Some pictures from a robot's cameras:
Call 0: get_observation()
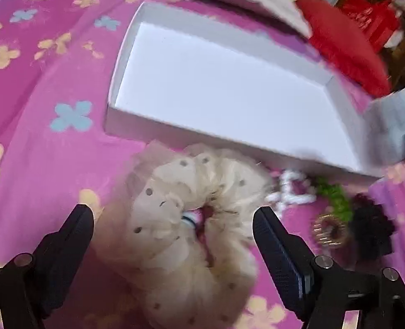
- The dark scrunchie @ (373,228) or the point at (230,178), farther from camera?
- the dark scrunchie @ (373,228)
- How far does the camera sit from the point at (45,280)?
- roughly 60 mm
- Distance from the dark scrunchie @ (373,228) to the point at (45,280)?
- roughly 278 mm
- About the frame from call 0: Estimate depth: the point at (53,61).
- roughly 207 mm
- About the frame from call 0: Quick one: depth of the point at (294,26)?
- roughly 456 mm
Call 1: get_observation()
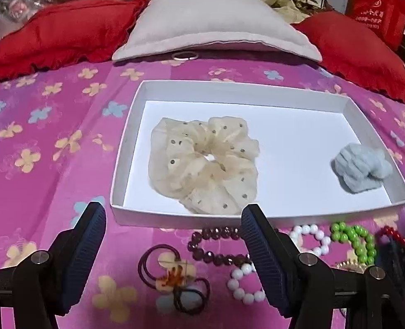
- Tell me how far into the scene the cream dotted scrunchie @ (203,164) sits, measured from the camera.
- roughly 244 mm
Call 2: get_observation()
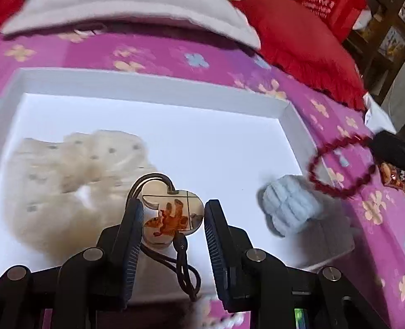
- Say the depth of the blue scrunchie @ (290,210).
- roughly 214 mm
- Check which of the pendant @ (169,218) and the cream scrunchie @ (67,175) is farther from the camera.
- the cream scrunchie
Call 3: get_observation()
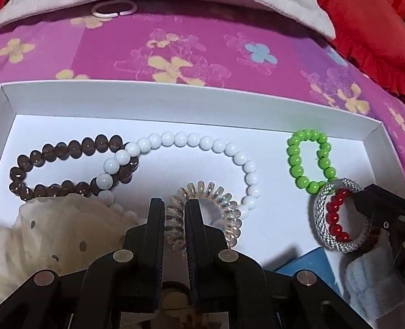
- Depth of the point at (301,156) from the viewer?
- roughly 201 mm
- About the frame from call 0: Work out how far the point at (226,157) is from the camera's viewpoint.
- roughly 174 mm
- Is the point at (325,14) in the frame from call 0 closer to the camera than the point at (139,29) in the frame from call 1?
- no
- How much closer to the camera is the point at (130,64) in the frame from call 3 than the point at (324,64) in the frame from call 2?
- 256 mm
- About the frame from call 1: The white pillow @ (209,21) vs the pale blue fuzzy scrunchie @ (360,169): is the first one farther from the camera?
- yes
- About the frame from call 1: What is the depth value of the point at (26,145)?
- roughly 277 mm
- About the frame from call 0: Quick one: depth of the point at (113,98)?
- roughly 199 mm
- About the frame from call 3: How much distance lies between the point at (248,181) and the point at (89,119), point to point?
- roughly 120 mm
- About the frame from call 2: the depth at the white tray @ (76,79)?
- roughly 229 mm
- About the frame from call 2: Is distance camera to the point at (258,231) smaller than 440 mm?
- yes
